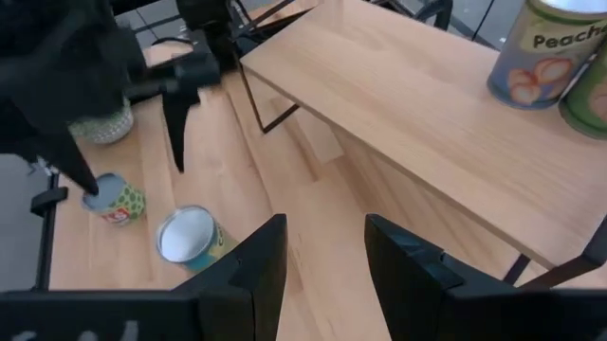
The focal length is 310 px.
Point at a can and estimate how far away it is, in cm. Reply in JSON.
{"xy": [560, 28], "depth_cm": 23.2}
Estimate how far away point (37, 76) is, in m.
0.164
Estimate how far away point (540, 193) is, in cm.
25.3
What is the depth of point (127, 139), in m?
0.572
